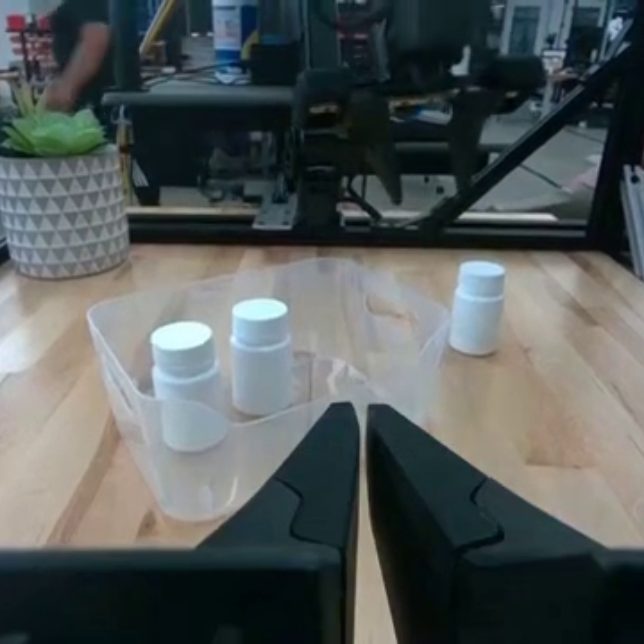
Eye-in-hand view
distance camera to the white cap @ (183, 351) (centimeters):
32.0
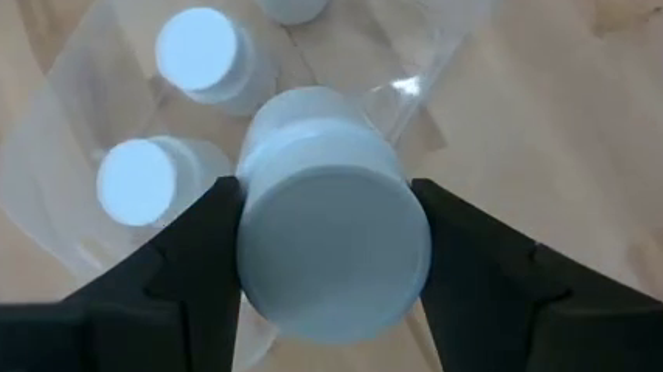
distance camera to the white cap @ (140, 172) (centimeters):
21.1
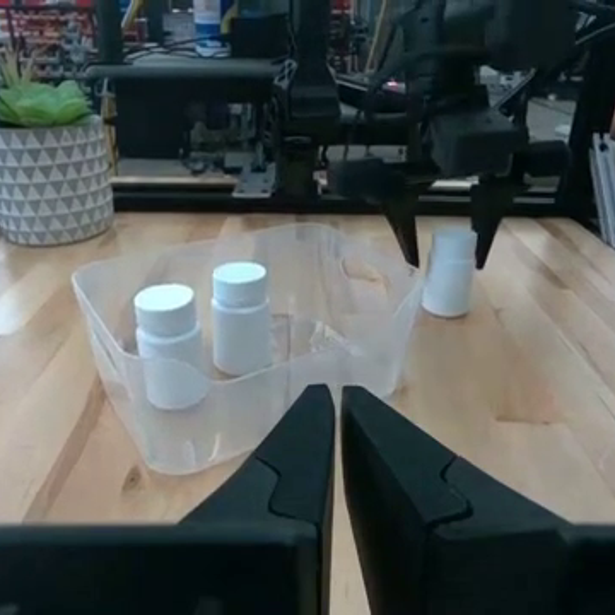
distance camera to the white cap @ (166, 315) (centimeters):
31.5
